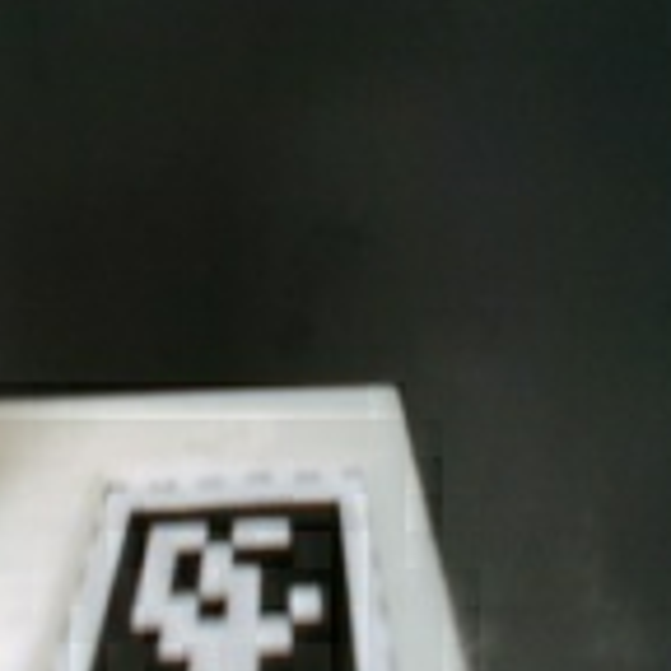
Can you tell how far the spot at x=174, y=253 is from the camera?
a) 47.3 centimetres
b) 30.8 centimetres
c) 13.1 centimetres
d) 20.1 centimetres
c)
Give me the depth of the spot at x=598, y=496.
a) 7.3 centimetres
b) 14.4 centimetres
b)
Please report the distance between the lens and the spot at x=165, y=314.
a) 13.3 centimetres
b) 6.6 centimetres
a)
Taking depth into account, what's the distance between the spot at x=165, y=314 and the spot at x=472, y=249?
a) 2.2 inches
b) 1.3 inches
a)
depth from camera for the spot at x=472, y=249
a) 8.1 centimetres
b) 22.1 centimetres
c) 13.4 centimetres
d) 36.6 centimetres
c)
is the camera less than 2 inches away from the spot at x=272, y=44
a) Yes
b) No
b)
